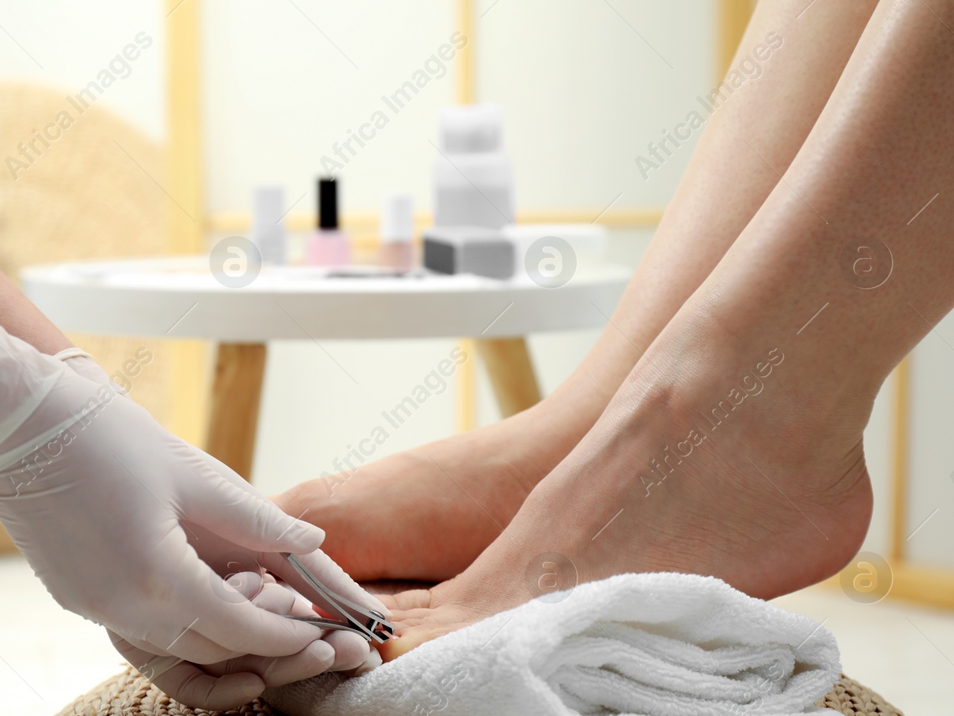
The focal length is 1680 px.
### Give me the longest visible dimension of the nail polish bottle seen at (x=328, y=231). Tell me briefly.
Roughly 72 mm.

### Looking at the picture, what's the actual width of the white bottle seen at (x=473, y=169)? Tell me briefly.
Looks like 62 mm.

### Let's figure out how wide the nail polish bottle seen at (x=328, y=231) is. Answer in a sentence.
It's about 26 mm across.

### For the white bottle seen at (x=473, y=169) and the white latex glove seen at (x=105, y=498), which is farther from the camera? Tell me briefly.
The white bottle, by depth.

### How much distance lies between the white latex glove seen at (x=105, y=498) and the white bottle seen at (x=473, y=169), point to point? Answer in a sentence.
The distance is about 700 mm.

### What distance is the folded white towel seen at (x=603, y=689) from the camera at? Answer in a sentence.
I'd say 685 mm.

### How long is the white bottle seen at (x=473, y=169) from one end to the other? Answer in a sentence.
I'd say 95 mm.

